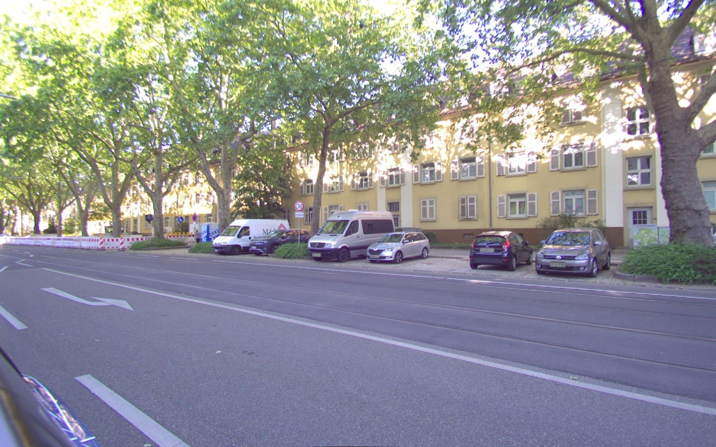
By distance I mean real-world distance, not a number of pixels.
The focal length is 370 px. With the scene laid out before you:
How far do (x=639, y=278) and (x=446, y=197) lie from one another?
18552mm

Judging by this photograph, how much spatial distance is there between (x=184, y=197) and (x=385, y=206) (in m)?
34.8

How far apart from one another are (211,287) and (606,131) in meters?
24.1

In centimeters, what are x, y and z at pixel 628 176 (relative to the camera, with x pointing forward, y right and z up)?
(2211, 1640, 264)

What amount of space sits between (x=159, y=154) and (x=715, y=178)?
40313mm

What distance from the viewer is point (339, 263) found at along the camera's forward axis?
18.3m

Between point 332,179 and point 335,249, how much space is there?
20.0 meters

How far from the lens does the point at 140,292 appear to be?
30.1ft

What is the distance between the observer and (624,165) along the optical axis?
2206cm

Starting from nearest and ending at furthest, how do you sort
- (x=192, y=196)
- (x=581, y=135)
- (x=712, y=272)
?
(x=712, y=272) < (x=581, y=135) < (x=192, y=196)

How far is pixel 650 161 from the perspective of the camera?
2313 cm

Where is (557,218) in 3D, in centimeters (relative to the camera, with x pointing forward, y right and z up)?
(2437, 1342, 26)

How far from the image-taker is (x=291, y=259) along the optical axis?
2035 centimetres

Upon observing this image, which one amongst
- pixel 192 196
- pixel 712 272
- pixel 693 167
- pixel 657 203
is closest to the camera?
pixel 712 272

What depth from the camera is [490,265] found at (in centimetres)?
1493

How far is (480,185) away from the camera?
27.6 metres

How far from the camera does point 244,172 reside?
39.3 metres

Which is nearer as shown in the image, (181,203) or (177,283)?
(177,283)

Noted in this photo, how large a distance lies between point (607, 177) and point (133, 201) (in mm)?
68519

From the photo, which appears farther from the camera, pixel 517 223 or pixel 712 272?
pixel 517 223

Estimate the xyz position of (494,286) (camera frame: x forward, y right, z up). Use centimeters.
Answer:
(947, 361, -160)

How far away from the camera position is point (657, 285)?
10.4 metres

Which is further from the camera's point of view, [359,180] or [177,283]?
[359,180]
